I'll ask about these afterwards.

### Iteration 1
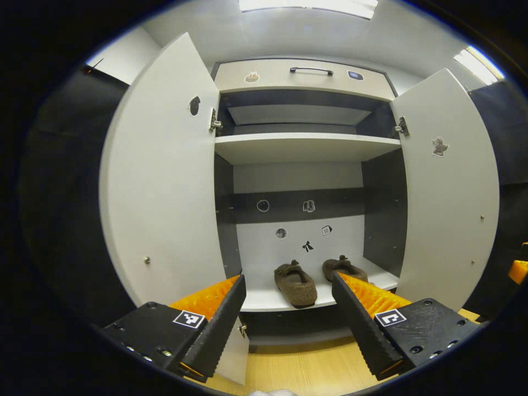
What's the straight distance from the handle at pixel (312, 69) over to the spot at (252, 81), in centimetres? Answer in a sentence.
The spot at (252, 81) lies at a distance from the handle at pixel (312, 69) of about 17.1 cm.

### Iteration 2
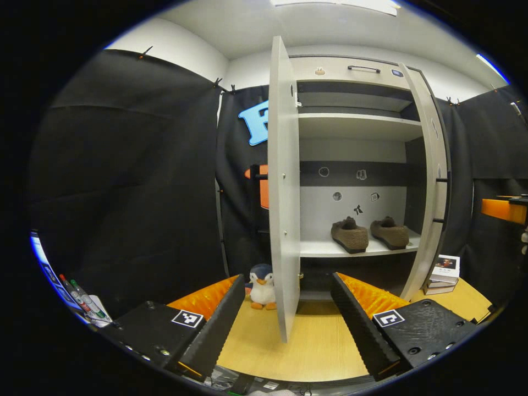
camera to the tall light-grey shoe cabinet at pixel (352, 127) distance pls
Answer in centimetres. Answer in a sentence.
In this image, the depth of the tall light-grey shoe cabinet at pixel (352, 127) is roughly 50.0 cm.
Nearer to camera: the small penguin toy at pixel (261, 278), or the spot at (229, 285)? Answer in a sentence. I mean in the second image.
Of the small penguin toy at pixel (261, 278) and the spot at (229, 285), nearest the camera position is the spot at (229, 285).
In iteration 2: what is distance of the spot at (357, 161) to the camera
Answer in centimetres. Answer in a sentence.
Relative to the camera, the spot at (357, 161) sits at a depth of 67.2 cm.
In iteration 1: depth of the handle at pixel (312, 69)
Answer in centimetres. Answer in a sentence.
The handle at pixel (312, 69) appears at a camera distance of 35.5 cm.
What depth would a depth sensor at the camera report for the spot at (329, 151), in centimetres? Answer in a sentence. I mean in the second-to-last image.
Seen from the camera, the spot at (329, 151) lies at a depth of 47.5 cm.
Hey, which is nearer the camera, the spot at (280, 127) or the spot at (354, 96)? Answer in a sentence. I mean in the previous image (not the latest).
Of the spot at (280, 127) and the spot at (354, 96), the one in front from the camera's view is the spot at (354, 96).
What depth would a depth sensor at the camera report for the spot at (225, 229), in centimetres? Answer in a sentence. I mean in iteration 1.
The spot at (225, 229) appears at a camera distance of 49.8 cm.
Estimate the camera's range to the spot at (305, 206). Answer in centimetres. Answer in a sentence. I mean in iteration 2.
The distance from the camera to the spot at (305, 206) is 75.7 cm.
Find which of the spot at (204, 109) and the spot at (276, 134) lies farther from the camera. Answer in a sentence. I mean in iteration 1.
Of the spot at (204, 109) and the spot at (276, 134), the one with the larger depth is the spot at (276, 134).
